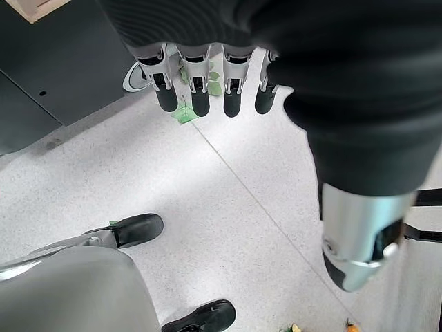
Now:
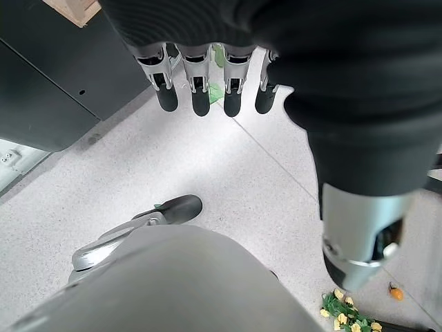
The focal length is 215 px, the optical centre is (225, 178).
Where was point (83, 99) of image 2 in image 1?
[44, 100]
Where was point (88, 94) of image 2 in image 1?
[50, 96]
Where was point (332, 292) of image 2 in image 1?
[290, 328]
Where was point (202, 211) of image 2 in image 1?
[163, 233]
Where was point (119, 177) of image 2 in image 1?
[74, 187]
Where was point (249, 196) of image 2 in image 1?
[214, 219]
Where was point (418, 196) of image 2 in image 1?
hidden
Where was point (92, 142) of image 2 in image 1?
[50, 148]
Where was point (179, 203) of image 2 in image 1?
[138, 221]
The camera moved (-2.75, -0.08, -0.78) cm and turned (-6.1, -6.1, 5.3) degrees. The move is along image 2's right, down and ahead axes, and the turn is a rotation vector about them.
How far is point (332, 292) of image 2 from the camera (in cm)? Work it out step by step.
Same point in image 1: (290, 328)
Lens distortion: small
With the camera's turn undone = (290, 328) rotated by (6.1, 6.1, -5.3) degrees = (323, 294)
Shift in x = 323 - 332 = -9 px, too small to triangulate
Depth ≈ 62.1 cm
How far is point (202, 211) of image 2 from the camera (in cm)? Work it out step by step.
Same point in image 1: (163, 233)
Lens distortion: small
With the camera's turn undone = (163, 233) rotated by (6.1, 6.1, -5.3) degrees = (192, 212)
Shift in x = 192 - 202 = -10 px
Pixels from centre = 192 - 225 = -33 px
Depth = (focal length · move right - pixels from centre · move ahead) / shift = (215 · (-2.75) - (-33) · (-0.78)) / (-10) = (-591.25 - 25.74) / (-10) = -616.99 / (-10) = 61.7 cm
